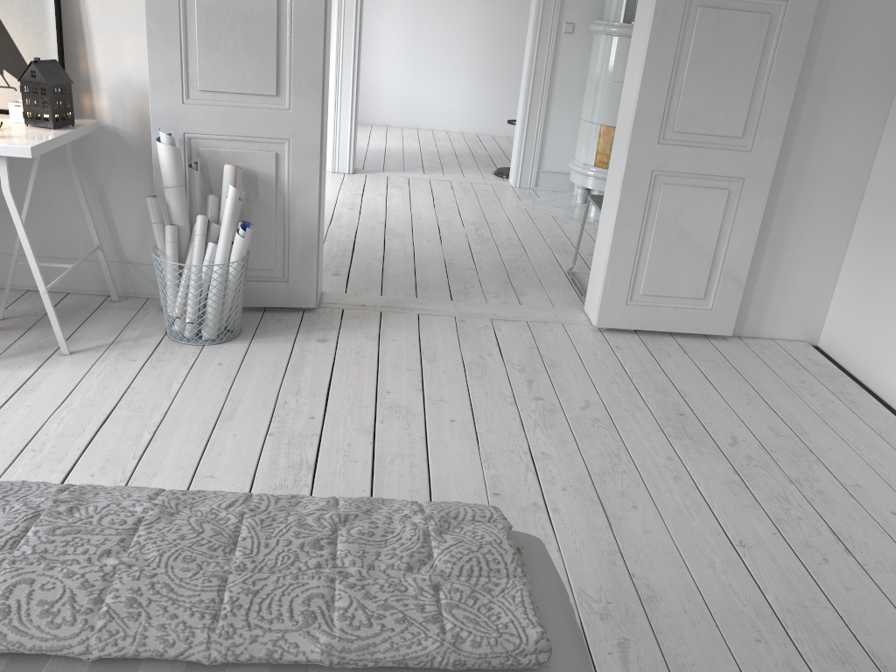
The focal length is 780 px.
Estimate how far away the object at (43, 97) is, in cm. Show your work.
Edges: (47, 59), (47, 128)
True size ≈ 25.6 cm
Apparent size = 128 - 59 = 69 px
Depth = focal length * true size / apparent size = 780 * 25.6 / 69 = 289.4 cm
